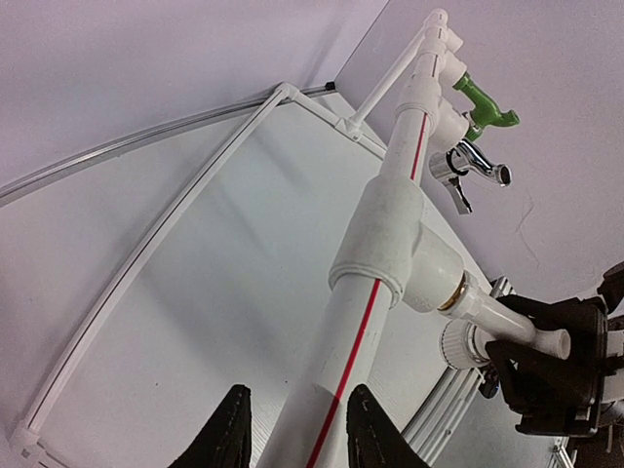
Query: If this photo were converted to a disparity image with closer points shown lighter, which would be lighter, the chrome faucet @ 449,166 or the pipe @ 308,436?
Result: The pipe.
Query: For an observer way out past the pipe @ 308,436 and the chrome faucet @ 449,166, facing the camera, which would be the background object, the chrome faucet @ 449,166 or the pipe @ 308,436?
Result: The pipe.
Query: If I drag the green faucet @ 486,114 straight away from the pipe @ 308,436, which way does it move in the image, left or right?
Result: Right.
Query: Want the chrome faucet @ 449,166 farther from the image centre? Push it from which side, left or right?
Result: Left.
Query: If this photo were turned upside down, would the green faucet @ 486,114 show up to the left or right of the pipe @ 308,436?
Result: Left.
